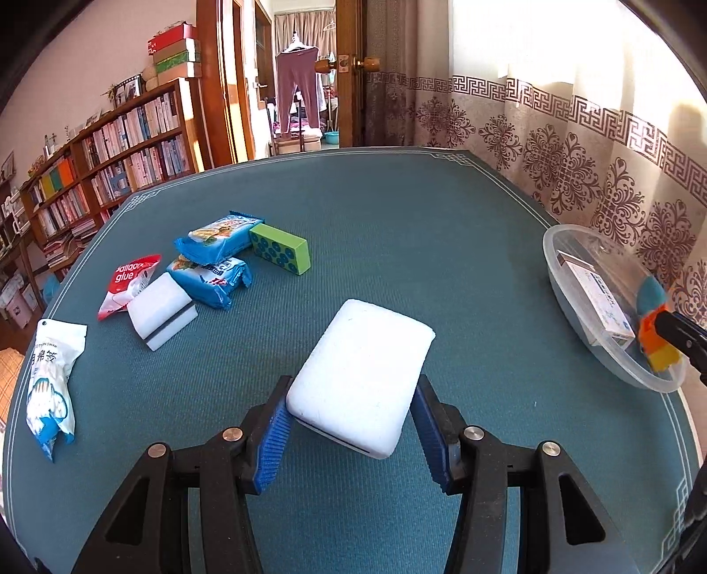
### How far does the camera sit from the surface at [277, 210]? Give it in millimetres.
Estimated at 307 millimetres.

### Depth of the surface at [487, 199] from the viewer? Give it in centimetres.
It's 34 centimetres away.

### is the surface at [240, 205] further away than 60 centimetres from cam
Nope

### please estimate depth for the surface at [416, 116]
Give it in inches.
That's 30 inches.

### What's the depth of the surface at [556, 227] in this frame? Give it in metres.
Close to 0.23 metres.

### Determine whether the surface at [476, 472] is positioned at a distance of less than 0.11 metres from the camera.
Yep

